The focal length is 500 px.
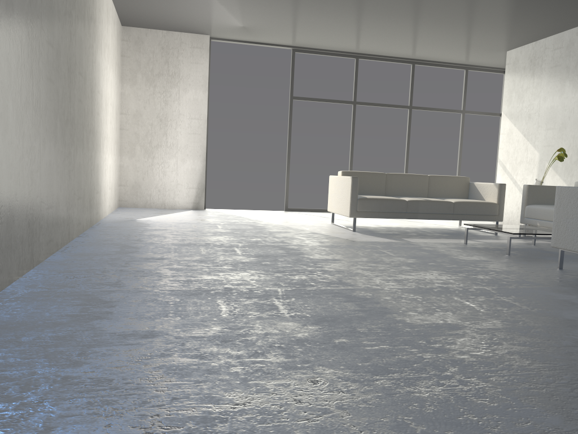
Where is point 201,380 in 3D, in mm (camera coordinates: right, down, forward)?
(-249, 463, 1420)

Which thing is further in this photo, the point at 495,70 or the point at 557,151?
the point at 495,70

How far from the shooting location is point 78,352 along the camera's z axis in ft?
5.20

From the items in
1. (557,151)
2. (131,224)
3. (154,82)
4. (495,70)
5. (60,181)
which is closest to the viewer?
(60,181)

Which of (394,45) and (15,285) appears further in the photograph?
(394,45)

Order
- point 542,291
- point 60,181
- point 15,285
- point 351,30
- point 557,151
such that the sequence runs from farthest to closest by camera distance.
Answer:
point 351,30, point 557,151, point 60,181, point 542,291, point 15,285

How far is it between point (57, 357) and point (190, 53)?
246 inches

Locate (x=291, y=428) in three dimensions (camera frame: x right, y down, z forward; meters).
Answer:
(0.01, 0.50, 1.18)

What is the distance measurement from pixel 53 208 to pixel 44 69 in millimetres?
862

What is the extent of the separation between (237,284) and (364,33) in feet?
16.7

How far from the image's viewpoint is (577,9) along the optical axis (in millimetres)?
5422

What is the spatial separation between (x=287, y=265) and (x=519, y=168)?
4.99 meters

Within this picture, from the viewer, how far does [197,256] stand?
343cm

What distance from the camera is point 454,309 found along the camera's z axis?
2336mm

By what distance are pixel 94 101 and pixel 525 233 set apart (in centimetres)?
405

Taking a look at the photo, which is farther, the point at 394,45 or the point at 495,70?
the point at 495,70

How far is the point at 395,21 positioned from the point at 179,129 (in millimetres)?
3268

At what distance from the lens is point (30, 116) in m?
2.66

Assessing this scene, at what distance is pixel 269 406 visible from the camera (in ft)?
4.21

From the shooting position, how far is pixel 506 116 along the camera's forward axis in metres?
7.25

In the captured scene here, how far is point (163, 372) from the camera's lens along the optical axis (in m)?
1.46

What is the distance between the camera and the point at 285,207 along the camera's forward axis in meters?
7.81

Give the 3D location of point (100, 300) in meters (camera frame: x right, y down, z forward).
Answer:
(-0.83, 0.37, 2.21)
